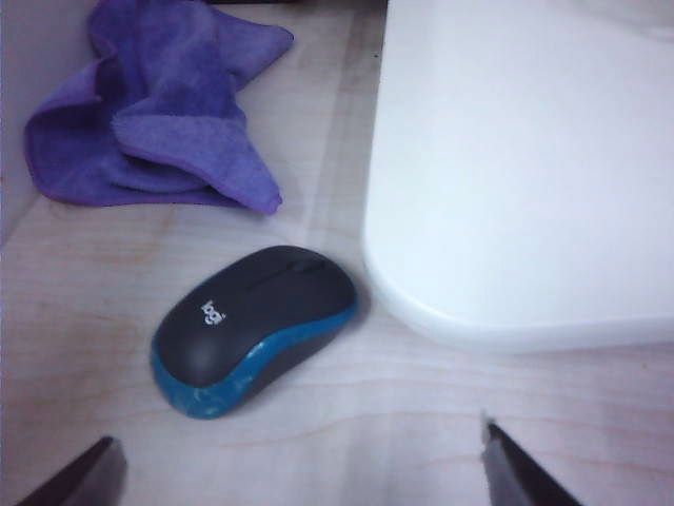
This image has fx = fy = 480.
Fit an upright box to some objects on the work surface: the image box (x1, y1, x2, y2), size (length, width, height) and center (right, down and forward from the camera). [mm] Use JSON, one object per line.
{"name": "black and blue mouse", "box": [151, 246, 357, 419], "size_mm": [89, 50, 36], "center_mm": [-34, 33, 210]}

